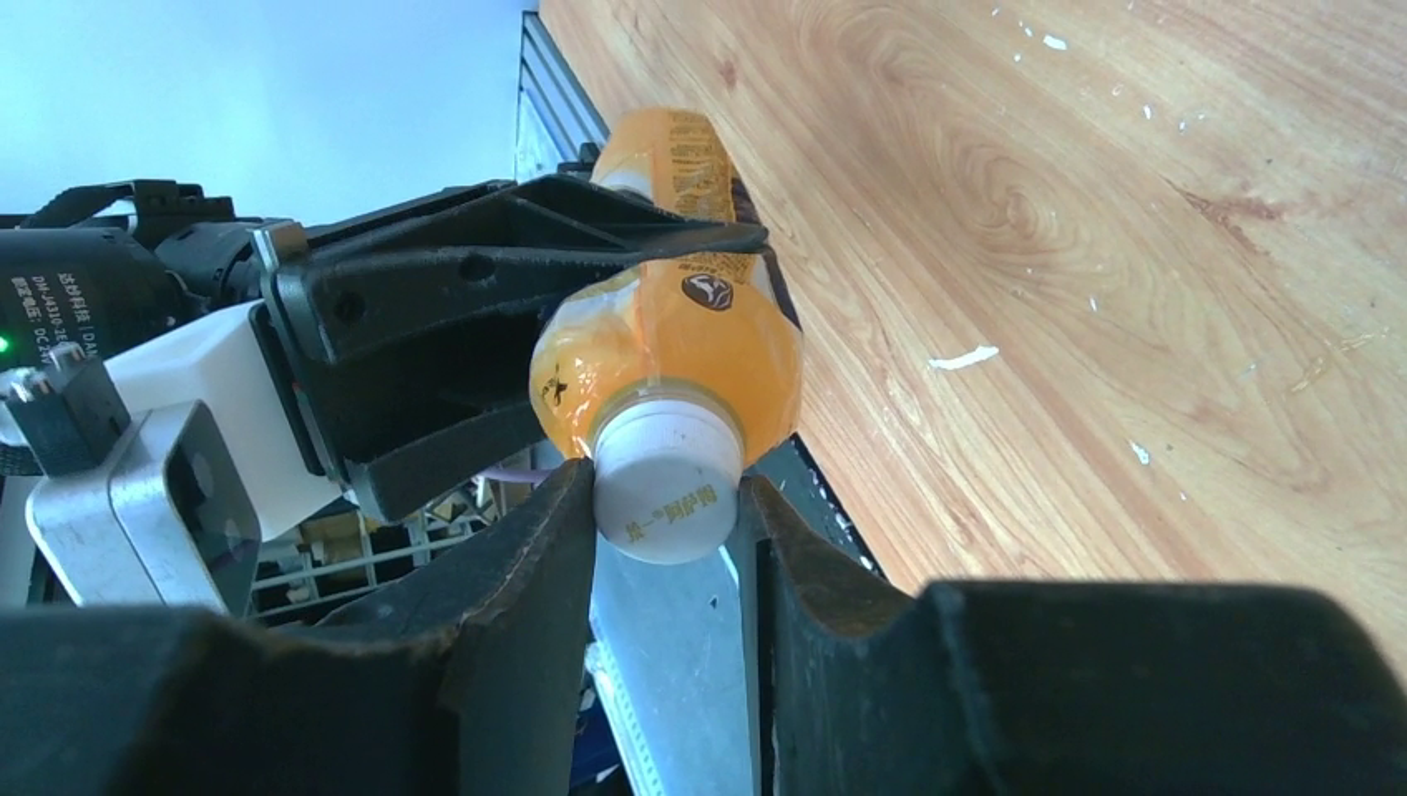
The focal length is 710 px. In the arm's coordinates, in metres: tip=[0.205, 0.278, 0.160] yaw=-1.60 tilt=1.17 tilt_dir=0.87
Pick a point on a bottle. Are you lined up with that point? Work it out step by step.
Bottle: pixel (666, 357)
Spot straight below the gripper: (1107, 389)
Error right in the image ~ -0.010 m
Error up in the image ~ 0.024 m
Image right, in the arm's axes = (cos(yaw), sin(yaw)) = (cos(-1.60), sin(-1.60)) = (-0.029, -1.000)
Image up, in the arm's axes = (-sin(yaw), cos(yaw)) = (1.000, -0.029)
Move = error right * image right + error up * image up = -0.010 * (-0.029, -1.000) + 0.024 * (1.000, -0.029) = (0.024, 0.009) m
Target = tip + move = (0.205, 0.278) + (0.024, 0.009) = (0.229, 0.287) m
Distance to move = sqrt(0.024**2 + 0.009**2) = 0.026 m
Lined up (within 0.02 m)? 0.026 >= 0.02, so no
